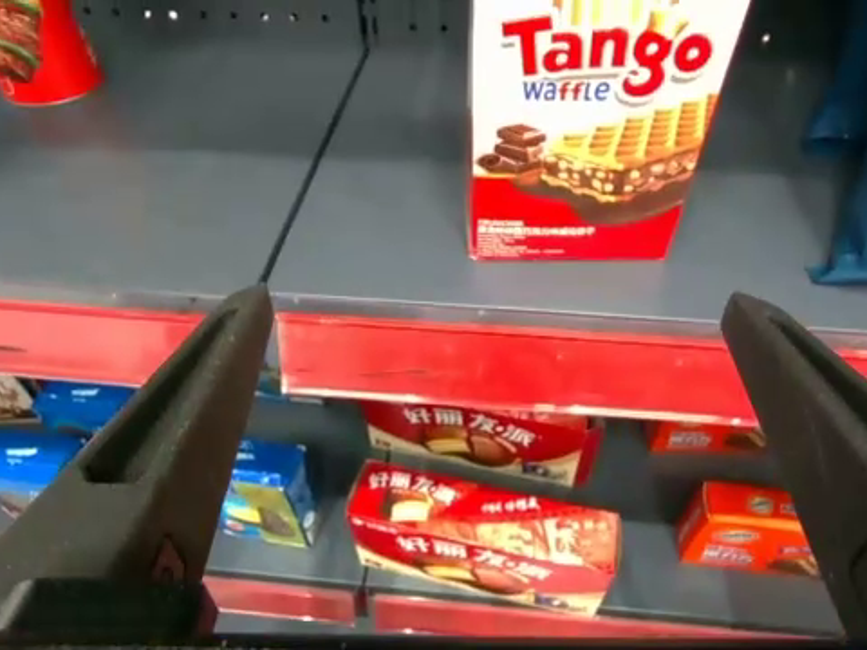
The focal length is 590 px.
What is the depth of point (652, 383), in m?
0.28
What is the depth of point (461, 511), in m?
0.53
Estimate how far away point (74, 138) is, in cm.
39.1
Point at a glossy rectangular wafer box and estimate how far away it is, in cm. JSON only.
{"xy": [517, 547], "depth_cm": 50.8}
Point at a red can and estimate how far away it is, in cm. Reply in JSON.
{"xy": [26, 35], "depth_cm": 39.5}
